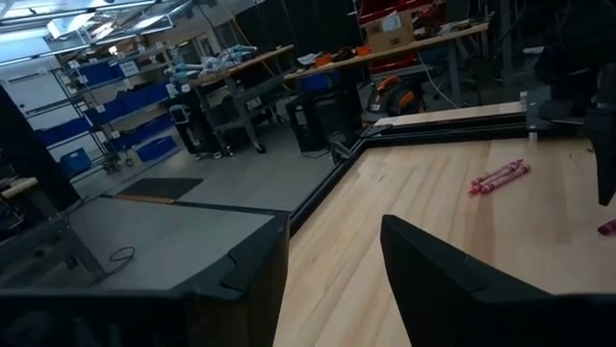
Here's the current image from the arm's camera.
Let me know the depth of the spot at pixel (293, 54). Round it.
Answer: 408 cm
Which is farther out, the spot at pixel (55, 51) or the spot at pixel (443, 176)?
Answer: The spot at pixel (55, 51)
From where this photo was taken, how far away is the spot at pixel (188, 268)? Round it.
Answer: 200 cm
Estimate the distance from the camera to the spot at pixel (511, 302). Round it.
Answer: 5 cm
